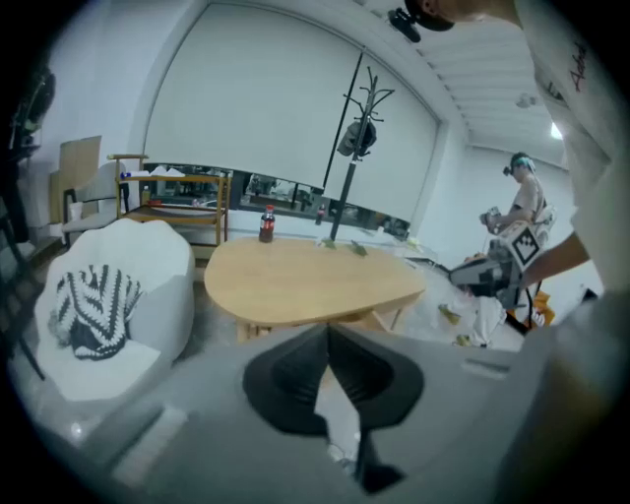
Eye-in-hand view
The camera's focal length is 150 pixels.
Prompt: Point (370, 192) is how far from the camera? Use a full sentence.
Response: In this image, the depth of point (370, 192) is roughly 1.72 m.

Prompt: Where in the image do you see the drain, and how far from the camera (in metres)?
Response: There isn't a drain in this view.

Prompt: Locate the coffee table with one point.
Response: (305, 280)

